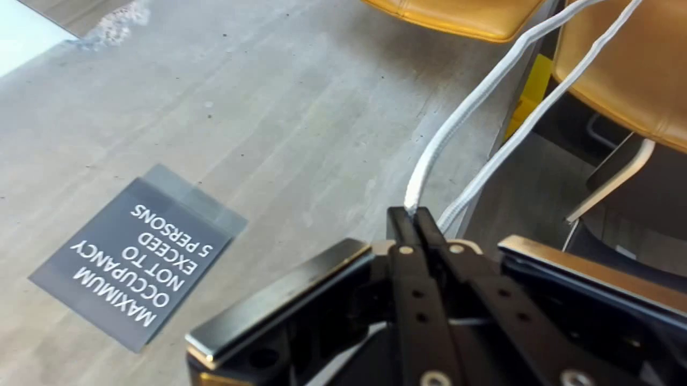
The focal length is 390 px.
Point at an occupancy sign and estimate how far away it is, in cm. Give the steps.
Location: (142, 257)
Edges: (94, 216), (190, 292)
Apparent size = sqrt((190 - 94)**2 + (292 - 216)**2) = 122 px
True size ~ 16.6 cm
Distance from the camera = focal length * true size / apparent size = 390 * 16.6 / 122 = 53.1 cm
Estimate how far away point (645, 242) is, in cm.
149.4
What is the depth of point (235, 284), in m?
0.52
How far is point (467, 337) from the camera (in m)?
0.09
